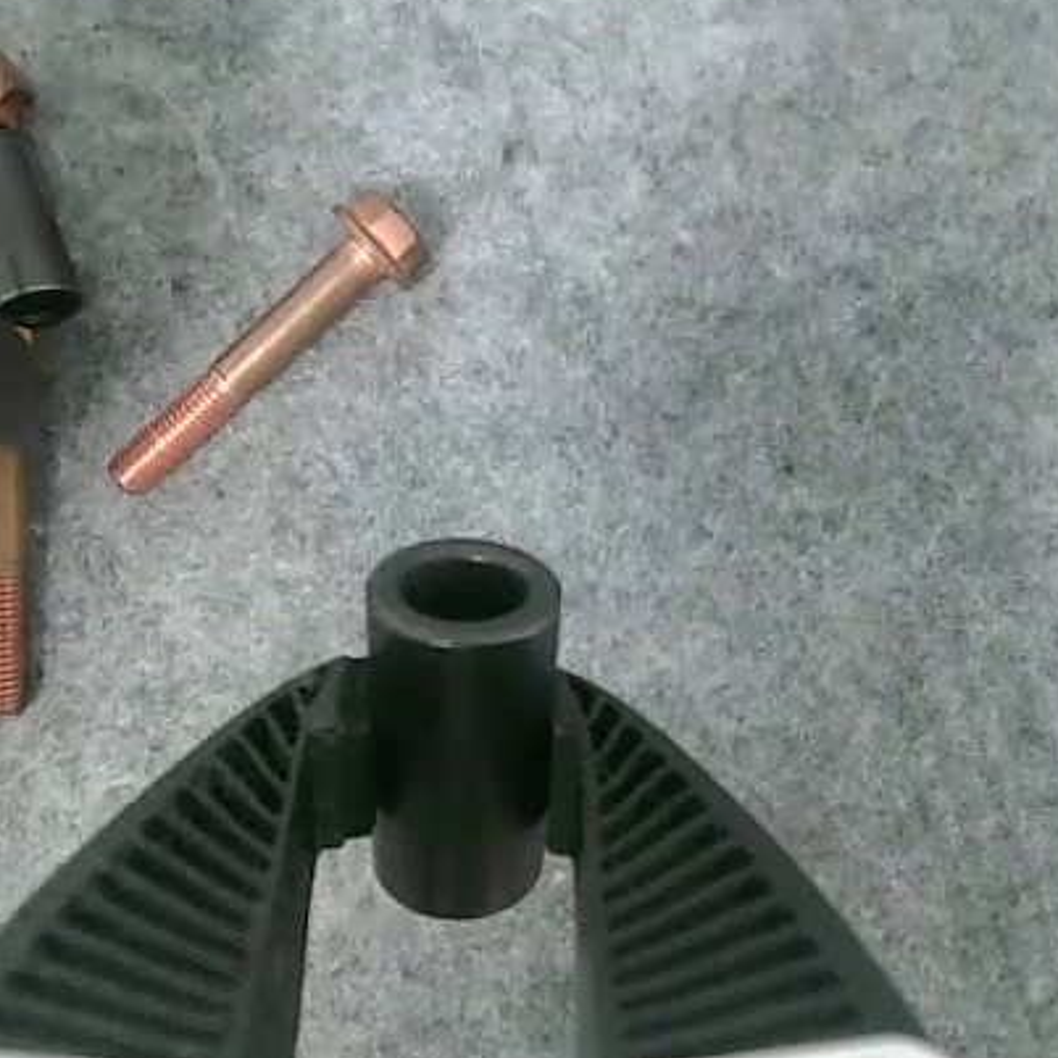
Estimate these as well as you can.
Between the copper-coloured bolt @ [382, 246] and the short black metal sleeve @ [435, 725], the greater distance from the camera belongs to the copper-coloured bolt.
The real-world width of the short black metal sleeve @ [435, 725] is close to 19 millimetres.
